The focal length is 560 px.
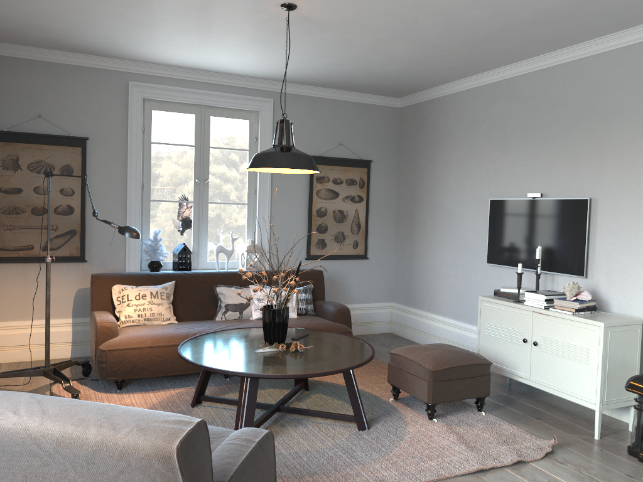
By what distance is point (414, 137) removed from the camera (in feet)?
20.6

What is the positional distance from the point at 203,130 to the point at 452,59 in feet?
8.14

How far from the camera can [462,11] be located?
11.9ft

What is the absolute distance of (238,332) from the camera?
13.6 ft

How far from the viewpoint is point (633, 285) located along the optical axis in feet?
12.8

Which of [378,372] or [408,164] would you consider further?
[408,164]

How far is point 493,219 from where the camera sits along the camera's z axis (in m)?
5.09

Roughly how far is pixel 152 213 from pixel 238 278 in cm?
110

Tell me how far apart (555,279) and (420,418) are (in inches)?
65.6

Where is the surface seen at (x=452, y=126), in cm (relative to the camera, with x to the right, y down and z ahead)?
(133, -113, 567)

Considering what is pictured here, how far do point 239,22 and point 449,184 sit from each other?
2747 millimetres

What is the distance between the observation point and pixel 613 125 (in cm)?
405

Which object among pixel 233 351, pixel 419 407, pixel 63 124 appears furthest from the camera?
pixel 63 124

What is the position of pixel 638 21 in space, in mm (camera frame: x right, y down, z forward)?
(2111, -1440, 3704)

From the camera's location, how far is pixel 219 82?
5566 millimetres

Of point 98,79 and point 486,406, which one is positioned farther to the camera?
point 98,79

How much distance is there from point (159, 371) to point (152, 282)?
93 cm

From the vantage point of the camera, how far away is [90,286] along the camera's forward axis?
516cm

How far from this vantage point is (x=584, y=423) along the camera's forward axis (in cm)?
384

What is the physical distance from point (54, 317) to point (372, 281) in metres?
3.35

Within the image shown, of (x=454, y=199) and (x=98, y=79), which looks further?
(x=454, y=199)

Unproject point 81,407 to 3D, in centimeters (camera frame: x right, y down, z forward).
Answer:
(-72, 51, 167)

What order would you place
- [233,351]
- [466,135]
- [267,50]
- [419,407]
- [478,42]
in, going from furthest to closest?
[466,135], [267,50], [478,42], [419,407], [233,351]
